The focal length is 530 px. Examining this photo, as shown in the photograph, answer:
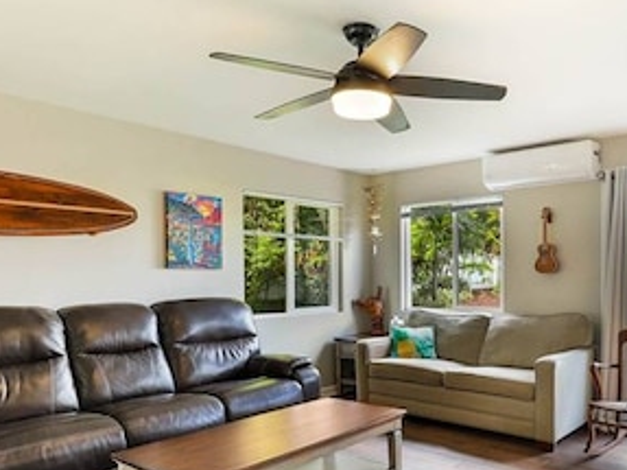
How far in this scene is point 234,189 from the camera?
4.90 metres

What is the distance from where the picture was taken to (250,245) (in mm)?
5044

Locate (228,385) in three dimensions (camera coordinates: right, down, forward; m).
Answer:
(-0.56, 1.08, 3.80)

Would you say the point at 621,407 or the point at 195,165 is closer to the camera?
the point at 621,407

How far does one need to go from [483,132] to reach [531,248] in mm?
1186

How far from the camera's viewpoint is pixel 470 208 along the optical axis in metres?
5.17

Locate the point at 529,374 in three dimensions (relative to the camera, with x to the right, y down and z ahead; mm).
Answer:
(1674, 1076, 3759)

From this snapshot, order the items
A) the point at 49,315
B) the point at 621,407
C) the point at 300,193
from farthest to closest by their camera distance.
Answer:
the point at 300,193
the point at 49,315
the point at 621,407

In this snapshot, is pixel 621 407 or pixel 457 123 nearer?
pixel 621 407

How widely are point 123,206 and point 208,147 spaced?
2.96ft

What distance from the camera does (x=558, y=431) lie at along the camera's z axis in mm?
3340

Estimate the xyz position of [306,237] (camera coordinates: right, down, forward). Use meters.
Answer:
(0.00, 0.06, 5.46)

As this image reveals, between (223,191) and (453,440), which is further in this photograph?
(223,191)

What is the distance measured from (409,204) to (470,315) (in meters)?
1.46

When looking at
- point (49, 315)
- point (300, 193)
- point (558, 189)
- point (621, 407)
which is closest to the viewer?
point (621, 407)

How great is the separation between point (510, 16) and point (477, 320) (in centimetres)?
287

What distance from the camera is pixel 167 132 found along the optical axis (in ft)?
14.9

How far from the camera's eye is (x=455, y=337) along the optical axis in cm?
460

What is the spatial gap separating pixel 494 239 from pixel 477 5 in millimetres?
3032

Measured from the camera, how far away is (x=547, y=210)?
4.43 meters

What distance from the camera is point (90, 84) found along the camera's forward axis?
11.8ft

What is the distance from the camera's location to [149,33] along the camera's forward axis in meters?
2.86

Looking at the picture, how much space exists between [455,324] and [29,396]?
3.25m
